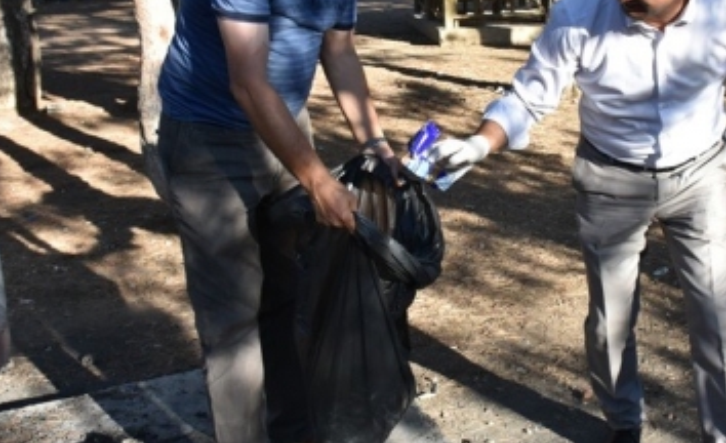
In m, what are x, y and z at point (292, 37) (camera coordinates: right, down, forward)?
(-0.18, -0.46, 2.93)

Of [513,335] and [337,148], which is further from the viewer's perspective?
[337,148]

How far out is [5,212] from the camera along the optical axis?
702 cm

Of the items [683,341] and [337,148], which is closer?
[683,341]

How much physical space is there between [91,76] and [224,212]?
9173mm

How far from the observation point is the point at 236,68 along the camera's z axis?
2.70 metres

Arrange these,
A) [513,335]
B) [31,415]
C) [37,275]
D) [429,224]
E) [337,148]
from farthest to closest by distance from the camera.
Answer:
[337,148] > [37,275] > [513,335] > [31,415] > [429,224]

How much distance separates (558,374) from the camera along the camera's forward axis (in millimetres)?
4151

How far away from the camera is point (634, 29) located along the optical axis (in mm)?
2910

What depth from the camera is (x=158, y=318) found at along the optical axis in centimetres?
511

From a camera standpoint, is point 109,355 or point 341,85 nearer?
point 341,85

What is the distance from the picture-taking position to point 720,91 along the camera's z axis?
305cm

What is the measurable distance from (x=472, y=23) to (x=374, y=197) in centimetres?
1119

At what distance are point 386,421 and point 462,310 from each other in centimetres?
173

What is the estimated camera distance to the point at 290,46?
294cm

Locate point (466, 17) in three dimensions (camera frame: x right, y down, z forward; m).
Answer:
(1.24, -2.46, 13.89)

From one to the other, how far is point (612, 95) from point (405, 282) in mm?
728

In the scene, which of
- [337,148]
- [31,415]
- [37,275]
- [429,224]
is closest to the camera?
[429,224]

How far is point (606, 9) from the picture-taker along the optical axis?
2960 mm

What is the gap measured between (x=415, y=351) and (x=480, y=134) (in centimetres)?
165

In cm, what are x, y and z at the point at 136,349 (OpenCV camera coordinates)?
(-88, 50, 479)

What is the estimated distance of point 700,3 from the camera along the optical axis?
287 cm

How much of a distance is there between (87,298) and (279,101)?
3.02 meters
